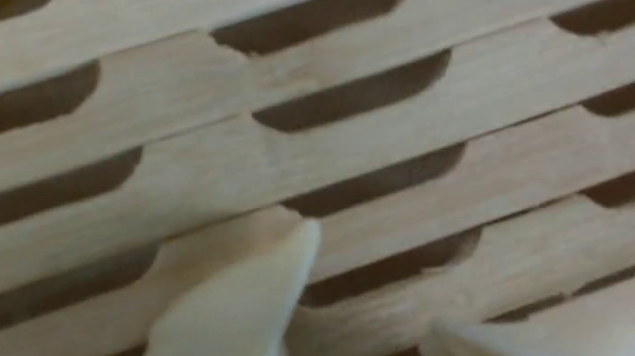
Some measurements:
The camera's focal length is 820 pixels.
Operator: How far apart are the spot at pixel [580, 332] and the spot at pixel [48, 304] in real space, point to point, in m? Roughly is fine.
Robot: 0.07 m.
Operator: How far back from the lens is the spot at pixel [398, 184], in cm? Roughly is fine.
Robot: 13 cm.
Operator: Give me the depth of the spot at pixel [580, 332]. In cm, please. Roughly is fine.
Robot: 11 cm.
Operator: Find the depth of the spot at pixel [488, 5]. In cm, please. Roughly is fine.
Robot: 14 cm.
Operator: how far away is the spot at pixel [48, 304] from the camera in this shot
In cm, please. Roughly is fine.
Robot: 12 cm.
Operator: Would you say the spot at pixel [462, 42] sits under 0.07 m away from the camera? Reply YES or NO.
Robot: NO.
